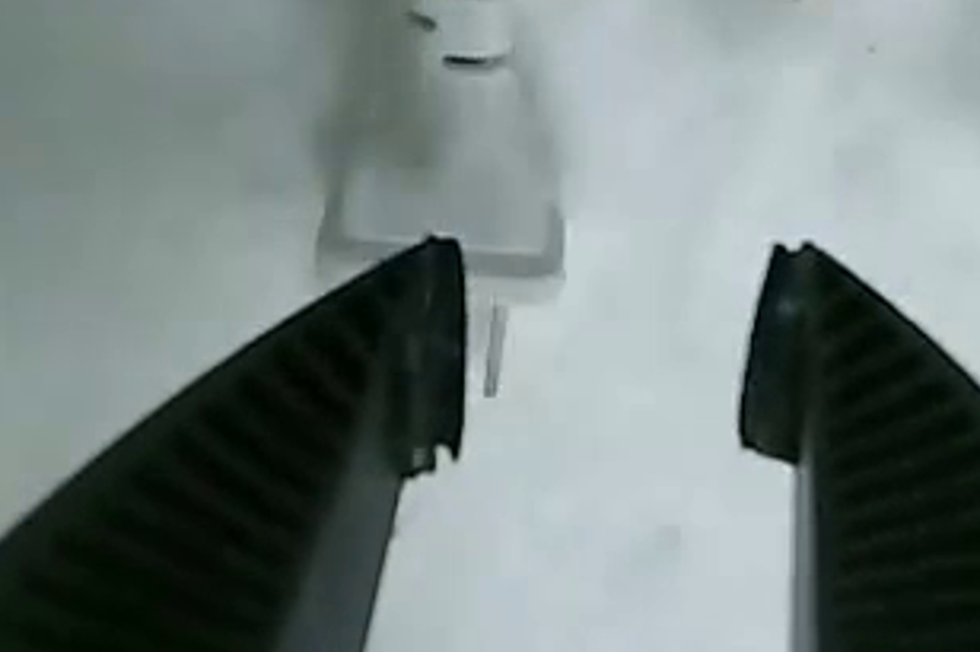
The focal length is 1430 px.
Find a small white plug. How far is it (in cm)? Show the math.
Pixel: (453, 157)
Opposite edges: (366, 112), (555, 168)
Size in the image = √((555 − 366)² + (168 − 112)²) = 197 px
Actual size ≈ 1.9 cm
Distance = focal length × actual size / size in the image = 1430 × 1.9 / 197 = 13.8 cm
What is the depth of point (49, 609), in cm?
8.7
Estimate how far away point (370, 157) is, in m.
0.139
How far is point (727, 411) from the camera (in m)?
0.151
